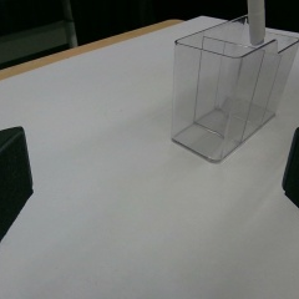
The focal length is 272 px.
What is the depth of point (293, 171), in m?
0.080
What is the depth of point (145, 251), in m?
0.191
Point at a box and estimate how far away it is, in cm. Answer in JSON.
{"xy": [228, 94], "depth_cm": 21.6}
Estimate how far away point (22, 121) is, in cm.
33.5
